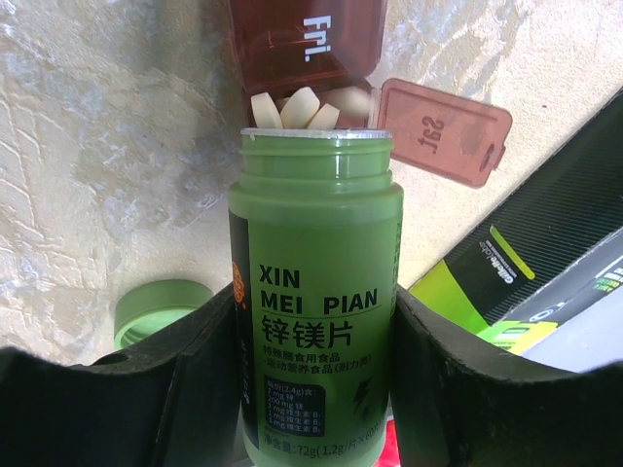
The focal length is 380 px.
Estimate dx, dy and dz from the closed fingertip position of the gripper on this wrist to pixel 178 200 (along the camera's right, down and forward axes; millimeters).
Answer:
(-54, -33, 1)

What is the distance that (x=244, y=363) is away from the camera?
0.106 m

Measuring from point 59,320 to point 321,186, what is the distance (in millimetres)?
162

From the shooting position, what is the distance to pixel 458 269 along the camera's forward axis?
0.242 meters

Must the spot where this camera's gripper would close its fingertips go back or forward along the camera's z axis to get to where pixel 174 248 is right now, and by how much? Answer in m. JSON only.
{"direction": "forward", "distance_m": 0.020}

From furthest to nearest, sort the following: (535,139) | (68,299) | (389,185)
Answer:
(535,139) > (68,299) > (389,185)

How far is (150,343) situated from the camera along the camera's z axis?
3.23 inches

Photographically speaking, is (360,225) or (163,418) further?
(360,225)

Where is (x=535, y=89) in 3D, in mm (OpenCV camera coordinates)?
(96, -66, 168)

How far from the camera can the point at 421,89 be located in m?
0.110

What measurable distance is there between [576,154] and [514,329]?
118 millimetres

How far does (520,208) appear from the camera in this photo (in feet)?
0.710

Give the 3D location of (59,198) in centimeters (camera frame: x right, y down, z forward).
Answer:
(-9.1, -1.4, 13.3)

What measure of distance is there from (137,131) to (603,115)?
0.215 m

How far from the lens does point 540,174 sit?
0.211m

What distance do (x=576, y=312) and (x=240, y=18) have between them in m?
0.284

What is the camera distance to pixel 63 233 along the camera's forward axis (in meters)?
0.144

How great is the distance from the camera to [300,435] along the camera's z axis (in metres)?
0.103

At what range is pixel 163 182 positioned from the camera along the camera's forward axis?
14.2cm

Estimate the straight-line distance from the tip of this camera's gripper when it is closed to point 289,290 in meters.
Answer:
0.058

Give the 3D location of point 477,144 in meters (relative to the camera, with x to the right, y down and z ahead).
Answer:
(0.046, -0.028, 0.112)

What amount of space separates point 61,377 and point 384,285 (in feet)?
0.243

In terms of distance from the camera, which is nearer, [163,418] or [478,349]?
[163,418]

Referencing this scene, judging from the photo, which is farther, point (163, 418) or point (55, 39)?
point (55, 39)

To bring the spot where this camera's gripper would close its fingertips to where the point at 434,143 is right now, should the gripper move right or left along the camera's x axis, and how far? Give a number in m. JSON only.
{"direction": "right", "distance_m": 0.037}

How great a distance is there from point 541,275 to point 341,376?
156 millimetres

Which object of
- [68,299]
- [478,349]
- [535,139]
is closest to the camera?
[478,349]
